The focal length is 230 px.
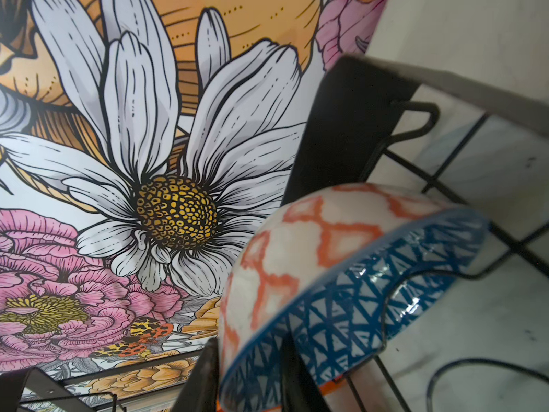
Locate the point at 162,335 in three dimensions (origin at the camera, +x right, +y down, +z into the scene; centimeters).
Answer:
(-20.7, 22.3, 39.2)

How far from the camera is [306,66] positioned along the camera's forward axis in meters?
0.183

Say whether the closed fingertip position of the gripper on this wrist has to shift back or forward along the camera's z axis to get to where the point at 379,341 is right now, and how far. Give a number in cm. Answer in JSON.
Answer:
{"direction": "forward", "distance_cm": 4.4}

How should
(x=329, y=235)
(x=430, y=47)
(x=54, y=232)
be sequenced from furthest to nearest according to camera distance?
1. (x=54, y=232)
2. (x=430, y=47)
3. (x=329, y=235)

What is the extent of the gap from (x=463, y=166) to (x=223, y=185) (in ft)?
0.571

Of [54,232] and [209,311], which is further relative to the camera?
[209,311]

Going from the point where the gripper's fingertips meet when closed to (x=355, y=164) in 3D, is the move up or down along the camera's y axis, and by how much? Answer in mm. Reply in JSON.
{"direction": "up", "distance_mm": 77}

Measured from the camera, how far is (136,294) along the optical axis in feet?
0.948

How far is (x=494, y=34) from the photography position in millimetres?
110

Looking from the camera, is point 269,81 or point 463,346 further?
point 269,81

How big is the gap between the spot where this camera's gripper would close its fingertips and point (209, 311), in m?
0.338

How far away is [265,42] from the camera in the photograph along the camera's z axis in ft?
0.532

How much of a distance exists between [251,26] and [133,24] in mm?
70

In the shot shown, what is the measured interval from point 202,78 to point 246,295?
0.148 metres

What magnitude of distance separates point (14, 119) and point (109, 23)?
0.086 meters

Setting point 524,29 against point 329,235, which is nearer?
point 329,235

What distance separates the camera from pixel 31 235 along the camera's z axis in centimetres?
18.4

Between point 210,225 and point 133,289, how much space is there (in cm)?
14.1

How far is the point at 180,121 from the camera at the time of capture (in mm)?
172

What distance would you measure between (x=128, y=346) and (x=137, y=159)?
37.2 centimetres

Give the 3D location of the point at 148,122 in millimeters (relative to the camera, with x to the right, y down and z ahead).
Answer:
(-93, -58, 164)

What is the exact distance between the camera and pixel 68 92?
136 mm

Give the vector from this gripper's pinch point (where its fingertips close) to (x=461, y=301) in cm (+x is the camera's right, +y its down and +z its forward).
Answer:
(10.0, -1.2, 2.8)

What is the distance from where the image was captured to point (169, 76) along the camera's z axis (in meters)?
0.152

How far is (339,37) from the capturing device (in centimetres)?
18.0

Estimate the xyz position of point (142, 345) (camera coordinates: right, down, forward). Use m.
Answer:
(-0.248, 0.245, 0.395)

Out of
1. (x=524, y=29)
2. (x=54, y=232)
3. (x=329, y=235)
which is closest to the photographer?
(x=329, y=235)
